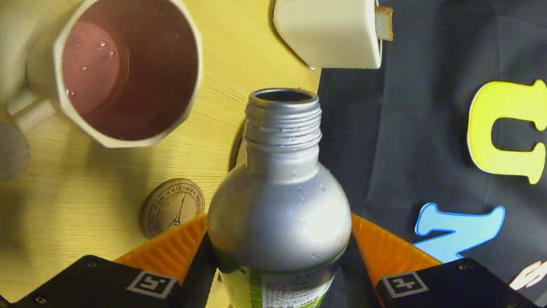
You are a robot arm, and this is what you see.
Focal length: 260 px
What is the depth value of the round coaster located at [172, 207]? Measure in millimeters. The camera is 263 mm from the round coaster located at [172, 207].
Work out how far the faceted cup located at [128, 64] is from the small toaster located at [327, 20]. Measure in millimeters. They're about 306 mm apart.
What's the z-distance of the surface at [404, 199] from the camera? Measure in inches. The camera is 25.0 in from the surface at [404, 199].
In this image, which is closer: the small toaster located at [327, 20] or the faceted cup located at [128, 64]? The faceted cup is the nearer one.
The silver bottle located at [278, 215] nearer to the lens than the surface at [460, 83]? yes
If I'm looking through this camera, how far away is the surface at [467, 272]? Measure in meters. 0.070 m.
